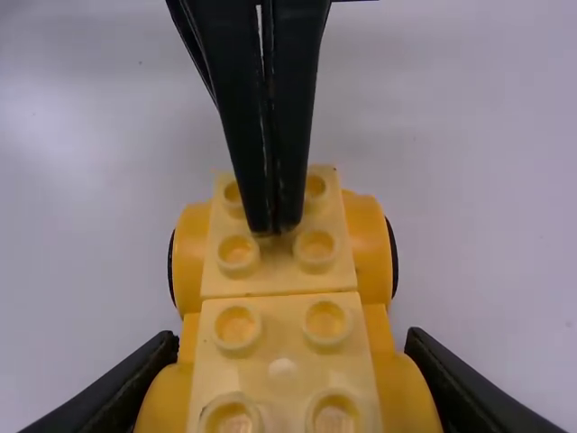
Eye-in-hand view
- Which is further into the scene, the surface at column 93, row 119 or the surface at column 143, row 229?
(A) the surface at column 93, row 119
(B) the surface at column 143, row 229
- (A)
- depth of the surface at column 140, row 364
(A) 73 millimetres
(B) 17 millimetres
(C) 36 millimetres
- (A)
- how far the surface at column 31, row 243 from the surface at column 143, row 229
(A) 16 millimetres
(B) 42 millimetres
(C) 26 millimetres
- (B)
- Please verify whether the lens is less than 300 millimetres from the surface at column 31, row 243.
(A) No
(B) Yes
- (B)
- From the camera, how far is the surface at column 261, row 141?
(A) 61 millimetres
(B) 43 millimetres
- (A)
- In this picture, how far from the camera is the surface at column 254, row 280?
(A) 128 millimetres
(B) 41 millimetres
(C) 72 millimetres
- (C)
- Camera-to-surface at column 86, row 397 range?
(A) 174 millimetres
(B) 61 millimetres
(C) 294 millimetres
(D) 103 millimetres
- (B)
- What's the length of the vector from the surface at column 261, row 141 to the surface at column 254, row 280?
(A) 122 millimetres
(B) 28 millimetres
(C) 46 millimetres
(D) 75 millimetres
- (B)
